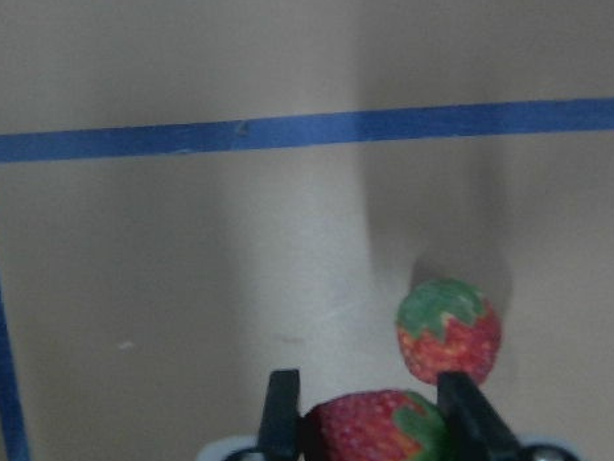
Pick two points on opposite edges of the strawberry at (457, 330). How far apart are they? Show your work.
True span ≈ 3.0 cm
Endpoints: (398, 332), (499, 329)
Span in pixels = √((499 - 398)² + (332 - 329)²) = 101 px
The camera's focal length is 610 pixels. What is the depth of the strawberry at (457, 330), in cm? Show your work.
Distance from the camera = focal length · true span / span in pixels = 610 · 3.0 / 101 = 18.1 cm
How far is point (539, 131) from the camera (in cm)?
18.9
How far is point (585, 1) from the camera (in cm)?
18.1
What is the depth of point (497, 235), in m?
0.20
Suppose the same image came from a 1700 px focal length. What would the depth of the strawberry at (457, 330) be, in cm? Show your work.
Distance from the camera = focal length · true span / span in pixels = 1700 · 3.0 / 101 = 50.5 cm
